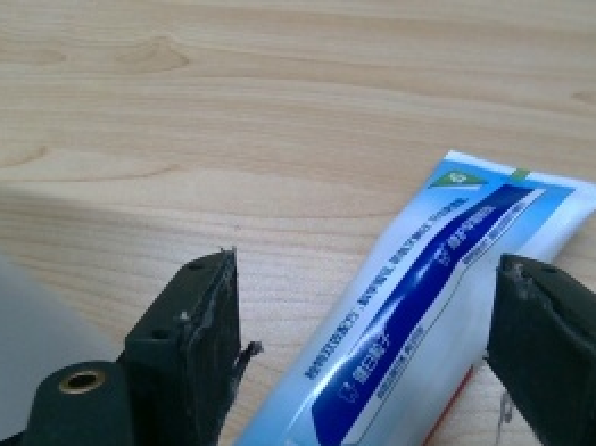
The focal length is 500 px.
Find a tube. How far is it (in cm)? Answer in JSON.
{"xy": [412, 342], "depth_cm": 13.1}
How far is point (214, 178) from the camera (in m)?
0.201
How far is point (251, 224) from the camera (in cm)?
18.9
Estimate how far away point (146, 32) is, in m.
0.249
